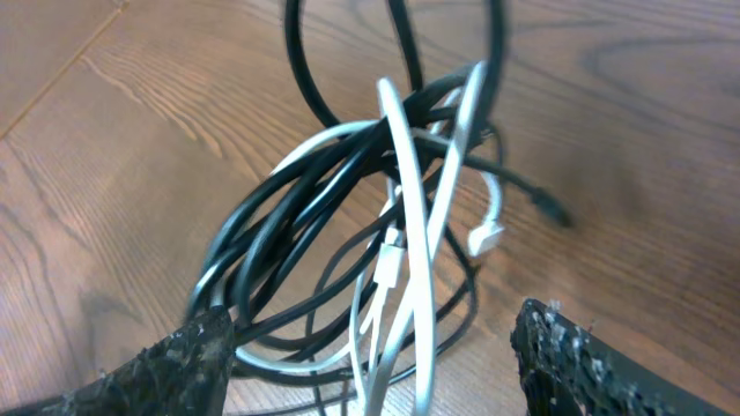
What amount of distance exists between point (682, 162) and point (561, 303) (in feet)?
0.431

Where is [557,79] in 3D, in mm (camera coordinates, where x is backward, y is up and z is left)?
(-320, 109, -164)

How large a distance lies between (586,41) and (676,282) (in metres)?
0.213

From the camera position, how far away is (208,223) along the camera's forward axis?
396 mm

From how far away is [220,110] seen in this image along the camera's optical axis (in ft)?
1.544

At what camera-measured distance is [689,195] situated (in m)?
0.248

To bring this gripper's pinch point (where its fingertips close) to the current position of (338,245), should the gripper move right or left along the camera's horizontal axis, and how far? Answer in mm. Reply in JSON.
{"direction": "left", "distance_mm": 25}

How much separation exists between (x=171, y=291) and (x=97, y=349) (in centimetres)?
10.1

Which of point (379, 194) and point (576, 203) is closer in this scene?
point (576, 203)

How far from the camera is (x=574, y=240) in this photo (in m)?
0.263

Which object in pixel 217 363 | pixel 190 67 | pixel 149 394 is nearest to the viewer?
pixel 149 394

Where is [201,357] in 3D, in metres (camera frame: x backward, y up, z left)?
(-0.075, -0.030, 0.033)

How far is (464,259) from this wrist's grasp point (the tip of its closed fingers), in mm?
199

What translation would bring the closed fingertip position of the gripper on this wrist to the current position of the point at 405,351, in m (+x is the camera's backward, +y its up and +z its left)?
(-0.178, -0.072, -0.028)

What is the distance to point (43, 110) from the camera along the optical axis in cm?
65.9

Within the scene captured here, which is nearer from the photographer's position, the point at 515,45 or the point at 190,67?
the point at 515,45

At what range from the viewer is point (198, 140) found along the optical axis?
0.462 m

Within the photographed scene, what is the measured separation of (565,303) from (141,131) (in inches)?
21.49

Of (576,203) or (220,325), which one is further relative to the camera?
(576,203)

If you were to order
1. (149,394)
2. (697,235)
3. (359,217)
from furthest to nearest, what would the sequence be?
(359,217)
(697,235)
(149,394)

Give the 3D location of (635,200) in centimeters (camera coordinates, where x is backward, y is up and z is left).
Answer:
(-25.9, 0.4, -18.7)

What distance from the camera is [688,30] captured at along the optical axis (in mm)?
295

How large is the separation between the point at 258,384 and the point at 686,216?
334mm

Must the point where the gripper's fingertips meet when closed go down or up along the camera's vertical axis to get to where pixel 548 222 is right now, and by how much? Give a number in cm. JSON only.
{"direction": "up", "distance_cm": 2.3}

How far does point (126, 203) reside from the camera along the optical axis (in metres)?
0.462

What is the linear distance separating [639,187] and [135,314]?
0.464 metres

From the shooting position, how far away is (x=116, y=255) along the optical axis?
0.430m
